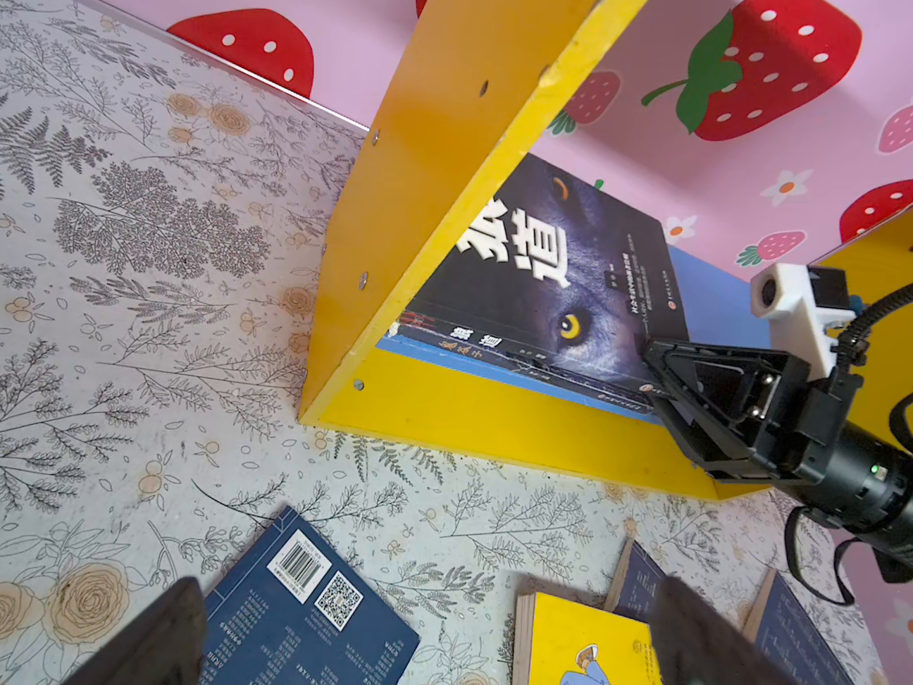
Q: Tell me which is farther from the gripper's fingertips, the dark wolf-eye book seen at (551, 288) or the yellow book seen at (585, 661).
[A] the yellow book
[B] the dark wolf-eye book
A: [A]
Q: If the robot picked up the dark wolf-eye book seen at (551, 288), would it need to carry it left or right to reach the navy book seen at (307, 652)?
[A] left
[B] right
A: [A]
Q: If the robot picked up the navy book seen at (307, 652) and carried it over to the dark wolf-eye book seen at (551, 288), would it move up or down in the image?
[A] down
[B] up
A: [B]
